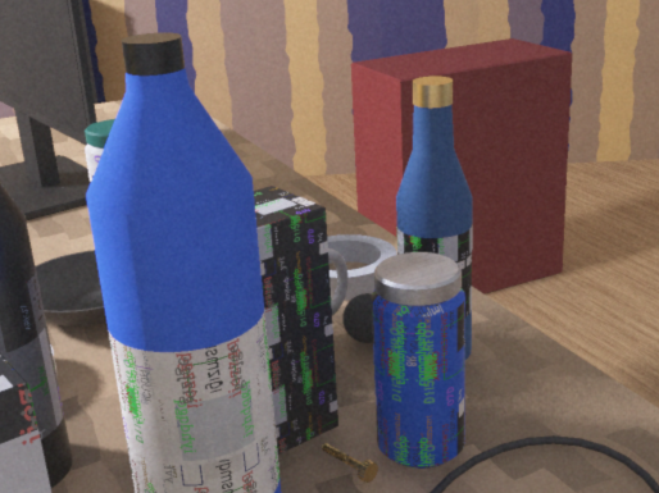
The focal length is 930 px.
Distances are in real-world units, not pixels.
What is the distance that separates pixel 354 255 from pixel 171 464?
476 mm

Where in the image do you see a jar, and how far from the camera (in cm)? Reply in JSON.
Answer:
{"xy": [419, 359], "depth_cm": 60.1}

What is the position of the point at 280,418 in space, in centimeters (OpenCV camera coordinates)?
(-3.5, 12.0, 65.5)

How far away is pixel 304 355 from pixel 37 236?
55.0 cm

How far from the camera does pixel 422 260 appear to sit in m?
0.620

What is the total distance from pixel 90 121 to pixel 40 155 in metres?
0.251

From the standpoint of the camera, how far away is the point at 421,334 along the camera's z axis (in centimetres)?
59.4

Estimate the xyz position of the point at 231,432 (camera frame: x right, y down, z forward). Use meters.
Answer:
(-0.054, 0.103, 0.519)

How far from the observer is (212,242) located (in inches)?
18.72

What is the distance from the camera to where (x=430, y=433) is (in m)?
0.623

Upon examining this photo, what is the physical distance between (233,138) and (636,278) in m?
1.631

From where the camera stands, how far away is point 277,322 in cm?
62.9

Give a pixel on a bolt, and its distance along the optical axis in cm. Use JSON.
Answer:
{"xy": [362, 468], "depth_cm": 62.5}

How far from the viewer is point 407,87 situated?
229.4cm

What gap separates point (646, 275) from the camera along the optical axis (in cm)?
267.9

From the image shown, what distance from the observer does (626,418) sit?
0.682 m
